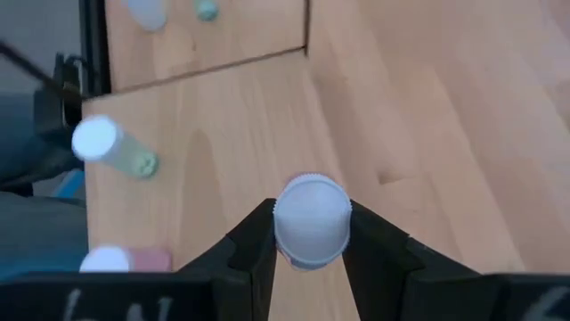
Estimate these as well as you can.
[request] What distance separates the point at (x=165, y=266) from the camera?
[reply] 19.9 cm
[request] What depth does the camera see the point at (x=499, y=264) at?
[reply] 24.0 cm
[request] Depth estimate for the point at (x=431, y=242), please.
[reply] 24.8 cm
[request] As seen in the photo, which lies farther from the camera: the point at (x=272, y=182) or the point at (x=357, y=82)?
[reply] The point at (x=357, y=82)
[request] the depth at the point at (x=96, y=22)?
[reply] 32.4 cm
